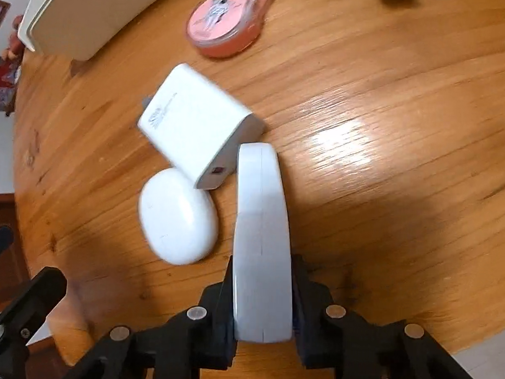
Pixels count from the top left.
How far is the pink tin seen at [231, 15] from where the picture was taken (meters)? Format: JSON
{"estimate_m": 0.119}

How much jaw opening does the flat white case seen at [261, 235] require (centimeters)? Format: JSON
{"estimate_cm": 2.0}

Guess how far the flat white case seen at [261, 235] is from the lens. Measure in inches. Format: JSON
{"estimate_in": 3.5}

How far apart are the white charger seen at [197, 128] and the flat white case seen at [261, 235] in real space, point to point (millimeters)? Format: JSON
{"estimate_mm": 60}

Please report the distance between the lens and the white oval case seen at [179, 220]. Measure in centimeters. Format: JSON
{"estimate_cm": 12.6}

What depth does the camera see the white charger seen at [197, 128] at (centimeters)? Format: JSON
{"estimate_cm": 11.5}

